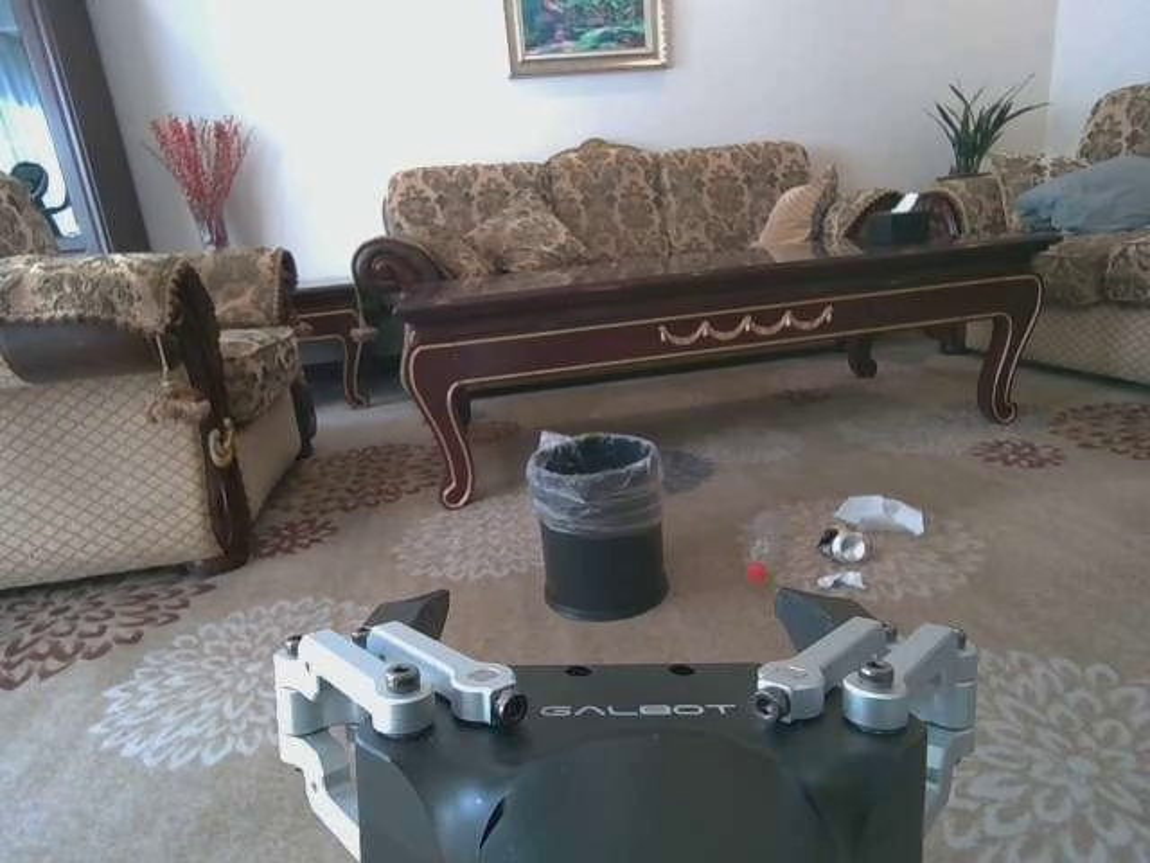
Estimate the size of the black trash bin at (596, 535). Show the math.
Actual size ≈ 33.8 cm
Edges: (591, 436), (602, 621)
Size in the image = √((602 − 591)² + (621 − 436)²) = 185 px
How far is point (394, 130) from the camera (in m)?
3.404
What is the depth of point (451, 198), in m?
3.223
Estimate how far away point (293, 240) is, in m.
3.437
